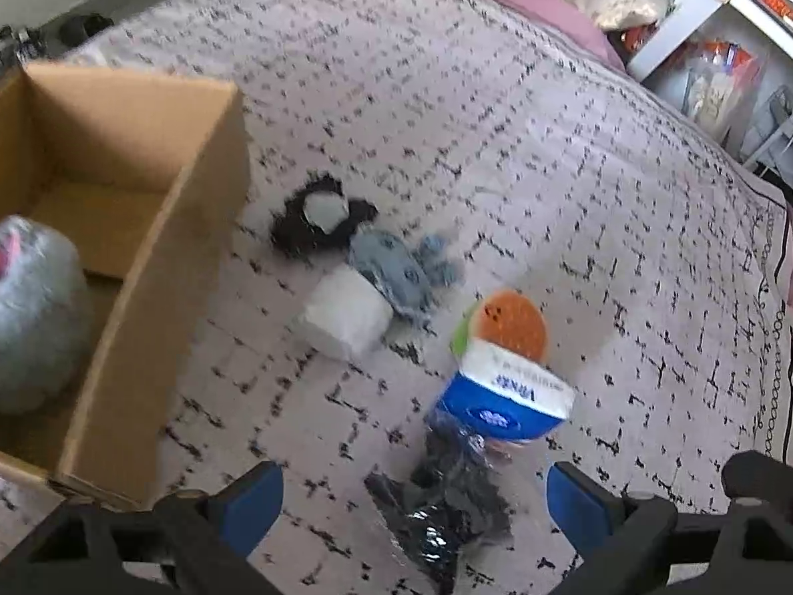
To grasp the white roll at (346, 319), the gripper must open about 4.2 cm.
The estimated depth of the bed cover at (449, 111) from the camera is 39.6 cm.
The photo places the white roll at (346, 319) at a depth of 24.3 cm.
